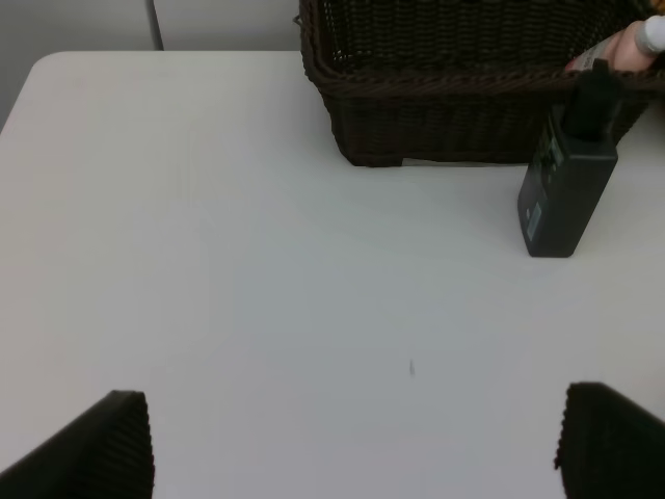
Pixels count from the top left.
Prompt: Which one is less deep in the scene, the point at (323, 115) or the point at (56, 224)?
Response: The point at (56, 224).

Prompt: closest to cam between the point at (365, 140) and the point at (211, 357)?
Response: The point at (211, 357).

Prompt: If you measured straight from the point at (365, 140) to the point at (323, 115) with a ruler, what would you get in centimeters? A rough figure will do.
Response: Roughly 9 cm.

